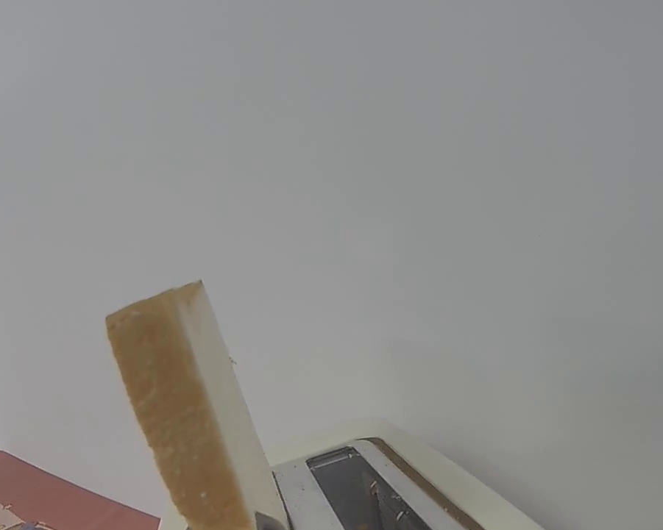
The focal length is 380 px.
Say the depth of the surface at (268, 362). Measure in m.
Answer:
around 0.275 meters
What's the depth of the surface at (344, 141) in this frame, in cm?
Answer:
around 23.2 centimeters
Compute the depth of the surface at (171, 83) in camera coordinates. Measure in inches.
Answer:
around 11.2 inches
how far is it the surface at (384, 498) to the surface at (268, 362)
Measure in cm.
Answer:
around 14.6 centimeters
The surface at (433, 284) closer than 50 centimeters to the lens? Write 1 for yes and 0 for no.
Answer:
1
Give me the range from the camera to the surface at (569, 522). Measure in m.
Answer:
around 0.192 meters
